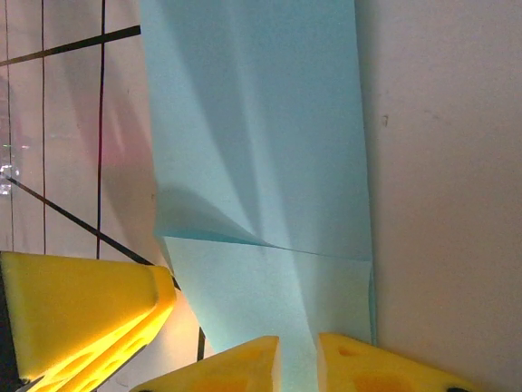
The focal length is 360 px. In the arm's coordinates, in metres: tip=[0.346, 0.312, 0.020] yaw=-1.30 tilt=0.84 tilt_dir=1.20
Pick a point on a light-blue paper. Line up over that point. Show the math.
Light-blue paper: pixel (260, 156)
Going straight down, the gripper lands at: (314, 346)
Offset right in the picture: about -0.017 m
Offset up in the picture: about 0.055 m
Picture right, in the arm's axes = (cos(yaw), sin(yaw)) = (cos(-1.30), sin(-1.30)) = (0.267, -0.964)
Picture up, in the arm's axes = (-sin(yaw), cos(yaw)) = (0.964, 0.267)
Move = offset right * picture right + offset up * picture up = -0.017 * (0.267, -0.964) + 0.055 * (0.964, 0.267) = (0.048, 0.031) m
Target = tip + move = (0.346, 0.312) + (0.048, 0.031) = (0.394, 0.343) m
Distance to move = sqrt(0.048^2 + 0.031^2) = 0.057 m
Lined up before the move (within 0.02 m)? 0.057 >= 0.02, so no
